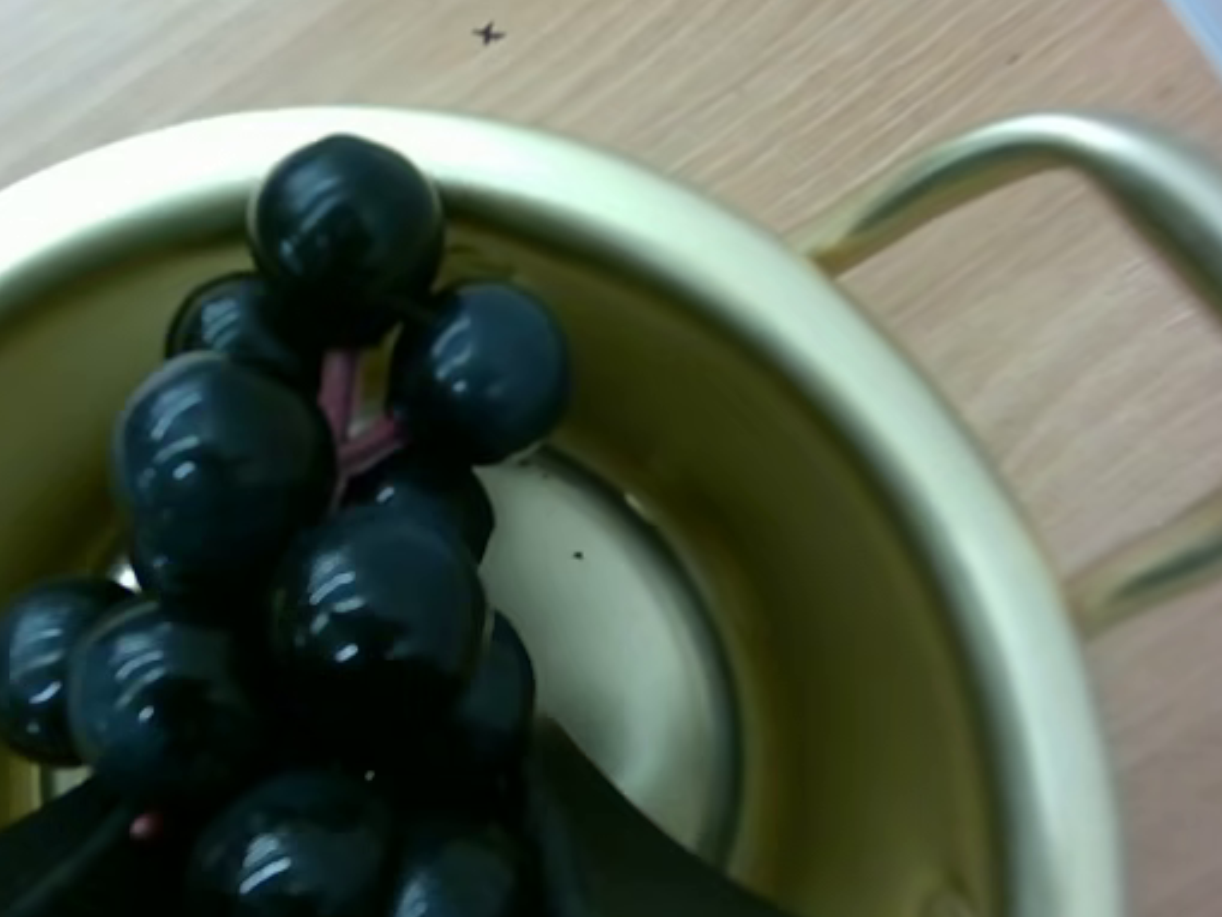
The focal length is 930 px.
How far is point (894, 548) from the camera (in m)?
0.104
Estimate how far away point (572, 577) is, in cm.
16.7
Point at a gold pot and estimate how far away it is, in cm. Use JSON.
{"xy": [788, 606], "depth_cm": 13.6}
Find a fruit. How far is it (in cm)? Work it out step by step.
Position in the image: (46, 620)
Edges: (17, 752), (71, 580)
Apparent span = √((71 - 17)² + (752 - 580)²) = 180 px
Actual span ≈ 1.9 cm
Distance = focal length · actual span / apparent span = 930 · 1.9 / 180 = 9.8 cm
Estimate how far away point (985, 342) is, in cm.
17.2
